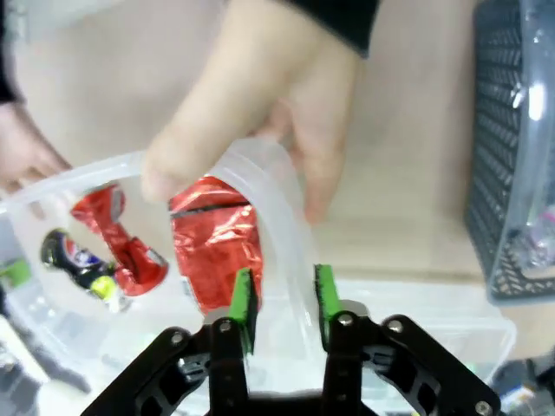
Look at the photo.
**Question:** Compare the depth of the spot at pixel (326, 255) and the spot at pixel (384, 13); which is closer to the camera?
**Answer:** spot at pixel (384, 13)

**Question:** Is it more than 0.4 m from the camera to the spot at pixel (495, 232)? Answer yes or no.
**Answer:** no

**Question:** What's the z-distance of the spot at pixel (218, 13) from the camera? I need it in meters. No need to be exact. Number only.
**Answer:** 0.29

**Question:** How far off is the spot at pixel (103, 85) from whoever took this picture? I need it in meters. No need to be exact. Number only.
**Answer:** 0.35

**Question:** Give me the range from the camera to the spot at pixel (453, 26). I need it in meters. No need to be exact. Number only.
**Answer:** 0.25

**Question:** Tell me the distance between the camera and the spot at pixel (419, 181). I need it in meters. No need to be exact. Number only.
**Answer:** 0.34

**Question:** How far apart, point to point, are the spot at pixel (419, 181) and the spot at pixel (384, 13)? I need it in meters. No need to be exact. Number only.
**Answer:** 0.19

